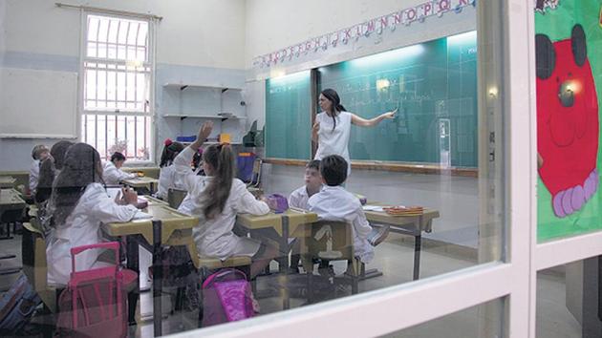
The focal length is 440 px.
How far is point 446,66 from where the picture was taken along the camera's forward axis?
395 cm

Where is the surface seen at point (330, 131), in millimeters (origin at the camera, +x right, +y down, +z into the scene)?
(264, -342, 4020)

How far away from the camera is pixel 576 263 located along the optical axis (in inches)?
47.8

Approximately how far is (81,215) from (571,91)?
6.43ft

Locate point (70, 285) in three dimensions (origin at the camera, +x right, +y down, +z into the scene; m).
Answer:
(-0.97, 0.49, 1.87)

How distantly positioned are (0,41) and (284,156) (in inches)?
99.3

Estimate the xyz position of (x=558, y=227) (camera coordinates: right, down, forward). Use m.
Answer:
(0.63, 0.14, 1.09)

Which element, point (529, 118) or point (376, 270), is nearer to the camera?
point (529, 118)

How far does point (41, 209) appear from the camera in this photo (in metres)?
2.06

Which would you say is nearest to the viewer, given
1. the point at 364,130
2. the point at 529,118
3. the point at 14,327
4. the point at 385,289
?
the point at 385,289

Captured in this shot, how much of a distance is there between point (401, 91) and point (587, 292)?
3014 millimetres

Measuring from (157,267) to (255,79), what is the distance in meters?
1.50

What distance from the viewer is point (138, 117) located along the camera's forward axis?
2.14 meters

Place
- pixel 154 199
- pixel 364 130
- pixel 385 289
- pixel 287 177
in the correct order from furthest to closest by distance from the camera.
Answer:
pixel 364 130, pixel 287 177, pixel 154 199, pixel 385 289

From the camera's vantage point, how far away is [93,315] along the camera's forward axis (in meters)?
1.82

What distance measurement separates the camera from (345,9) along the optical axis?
492 cm

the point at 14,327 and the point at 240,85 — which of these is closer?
the point at 14,327

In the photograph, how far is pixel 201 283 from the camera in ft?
7.62

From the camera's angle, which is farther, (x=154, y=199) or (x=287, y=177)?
(x=287, y=177)

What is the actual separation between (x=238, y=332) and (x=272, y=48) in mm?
3491

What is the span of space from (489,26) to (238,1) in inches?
83.7

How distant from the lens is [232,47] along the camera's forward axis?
2.84m

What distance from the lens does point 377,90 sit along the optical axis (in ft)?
15.3
